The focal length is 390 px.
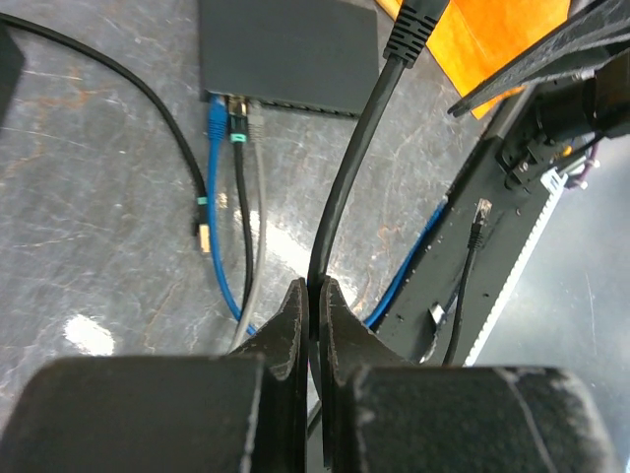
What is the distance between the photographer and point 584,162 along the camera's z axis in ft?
1.689

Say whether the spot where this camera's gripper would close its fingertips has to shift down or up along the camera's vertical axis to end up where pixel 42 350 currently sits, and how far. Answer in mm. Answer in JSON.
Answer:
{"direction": "down", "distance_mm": 57}

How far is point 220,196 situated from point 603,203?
53.3 cm

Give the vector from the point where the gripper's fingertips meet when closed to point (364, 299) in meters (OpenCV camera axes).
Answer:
(0.043, 0.039, 0.218)

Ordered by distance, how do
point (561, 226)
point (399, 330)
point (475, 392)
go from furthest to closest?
point (561, 226) > point (399, 330) > point (475, 392)

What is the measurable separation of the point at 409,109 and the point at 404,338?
23.3 cm

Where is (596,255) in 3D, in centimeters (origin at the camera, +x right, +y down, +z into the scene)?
(38.0, 2.4, 52.6)

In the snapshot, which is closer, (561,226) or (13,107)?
(13,107)

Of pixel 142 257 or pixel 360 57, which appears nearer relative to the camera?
pixel 142 257

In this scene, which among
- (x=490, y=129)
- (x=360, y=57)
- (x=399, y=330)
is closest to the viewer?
(x=360, y=57)

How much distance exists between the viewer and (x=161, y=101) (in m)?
0.296

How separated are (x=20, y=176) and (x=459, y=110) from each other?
0.276 meters

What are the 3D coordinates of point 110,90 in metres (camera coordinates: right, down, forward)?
(-0.154, -0.108, 0.280)

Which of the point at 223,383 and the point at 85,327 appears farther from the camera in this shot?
the point at 85,327

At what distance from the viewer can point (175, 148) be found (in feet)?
0.980

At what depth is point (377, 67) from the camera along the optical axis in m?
0.355

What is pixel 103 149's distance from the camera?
0.277 metres

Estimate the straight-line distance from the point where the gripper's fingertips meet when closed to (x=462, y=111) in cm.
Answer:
8.9

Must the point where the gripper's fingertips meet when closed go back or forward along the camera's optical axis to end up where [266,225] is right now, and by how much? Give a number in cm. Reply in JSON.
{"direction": "forward", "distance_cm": 17.9}

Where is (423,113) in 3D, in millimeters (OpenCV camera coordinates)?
(109, -131, 407)

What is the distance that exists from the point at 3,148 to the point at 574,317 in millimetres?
618

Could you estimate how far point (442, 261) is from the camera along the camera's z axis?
0.408 meters

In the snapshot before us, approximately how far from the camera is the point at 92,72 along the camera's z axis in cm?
27.6

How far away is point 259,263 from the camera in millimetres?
309

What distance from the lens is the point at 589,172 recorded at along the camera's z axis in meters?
0.527

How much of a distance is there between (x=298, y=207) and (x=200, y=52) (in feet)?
0.488

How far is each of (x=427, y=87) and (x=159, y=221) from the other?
303 millimetres
